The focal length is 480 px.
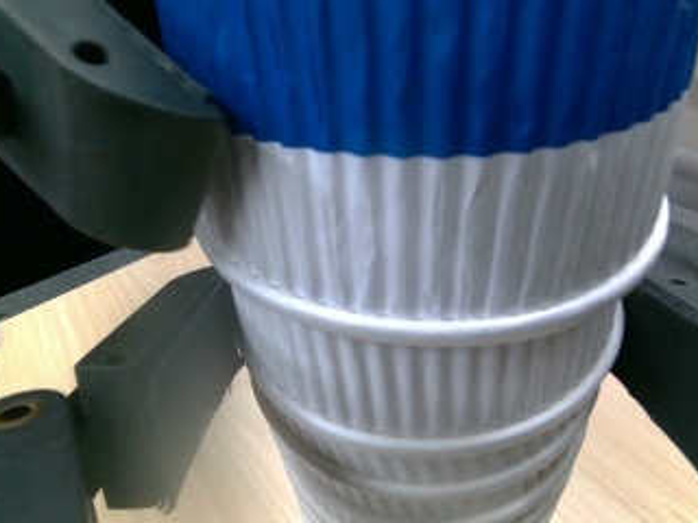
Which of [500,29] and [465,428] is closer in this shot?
[500,29]

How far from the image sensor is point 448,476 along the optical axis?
0.225ft

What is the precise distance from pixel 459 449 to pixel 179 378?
0.04 metres

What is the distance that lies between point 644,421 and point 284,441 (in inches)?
14.15

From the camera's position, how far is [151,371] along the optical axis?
0.209ft

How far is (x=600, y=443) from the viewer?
33.1 cm

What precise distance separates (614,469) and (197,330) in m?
0.35

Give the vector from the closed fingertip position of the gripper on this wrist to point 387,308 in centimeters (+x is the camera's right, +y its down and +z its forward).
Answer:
(-1.2, -0.1, -6.1)

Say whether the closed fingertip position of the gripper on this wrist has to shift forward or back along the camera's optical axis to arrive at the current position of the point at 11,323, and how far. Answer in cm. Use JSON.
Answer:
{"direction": "forward", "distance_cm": 39.2}

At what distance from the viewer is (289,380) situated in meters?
0.07

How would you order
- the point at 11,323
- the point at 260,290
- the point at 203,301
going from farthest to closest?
the point at 11,323 → the point at 203,301 → the point at 260,290

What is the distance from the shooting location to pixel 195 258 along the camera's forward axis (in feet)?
1.82

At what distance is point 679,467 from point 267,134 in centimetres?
38.9

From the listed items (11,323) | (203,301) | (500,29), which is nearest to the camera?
(500,29)

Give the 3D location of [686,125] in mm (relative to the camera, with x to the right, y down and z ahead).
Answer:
(1041, -421, 1389)

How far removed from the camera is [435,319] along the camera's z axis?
51mm

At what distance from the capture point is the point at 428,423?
0.06 m

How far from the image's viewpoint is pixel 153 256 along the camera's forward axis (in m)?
0.56

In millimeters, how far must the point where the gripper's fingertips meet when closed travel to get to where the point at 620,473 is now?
300

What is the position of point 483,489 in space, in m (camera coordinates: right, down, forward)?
(0.020, 0.034, 0.070)

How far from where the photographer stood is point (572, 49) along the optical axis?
0.04 m

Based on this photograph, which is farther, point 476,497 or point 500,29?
point 476,497

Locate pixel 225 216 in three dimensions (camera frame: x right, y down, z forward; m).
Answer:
(-0.014, -0.005, 0.055)

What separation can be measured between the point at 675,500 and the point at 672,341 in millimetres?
311

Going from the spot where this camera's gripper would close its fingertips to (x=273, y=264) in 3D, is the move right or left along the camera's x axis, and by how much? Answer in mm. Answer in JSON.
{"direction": "left", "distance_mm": 24}

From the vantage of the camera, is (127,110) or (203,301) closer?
(127,110)

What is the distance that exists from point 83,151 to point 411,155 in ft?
0.10
